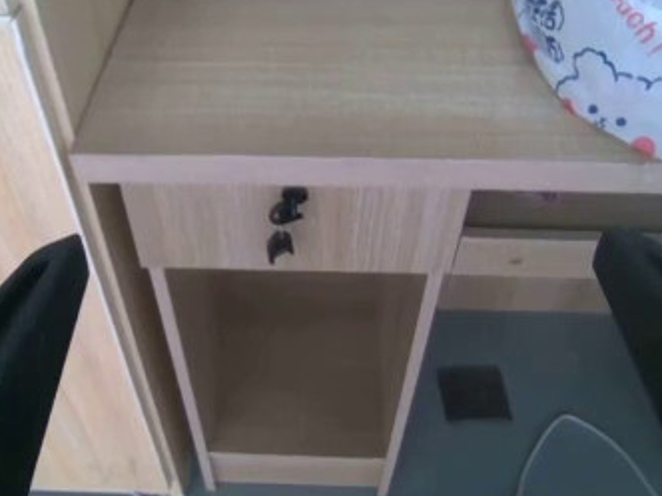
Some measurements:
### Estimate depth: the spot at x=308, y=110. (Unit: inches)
about 22.0 in

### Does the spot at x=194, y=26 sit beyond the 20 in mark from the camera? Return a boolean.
true

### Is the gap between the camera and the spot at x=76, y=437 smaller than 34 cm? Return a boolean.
false

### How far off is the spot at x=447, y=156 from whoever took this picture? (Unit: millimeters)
about 527 mm

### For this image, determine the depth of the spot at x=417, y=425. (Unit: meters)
about 1.127 m

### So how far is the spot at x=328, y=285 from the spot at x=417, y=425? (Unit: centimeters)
about 28.3 cm

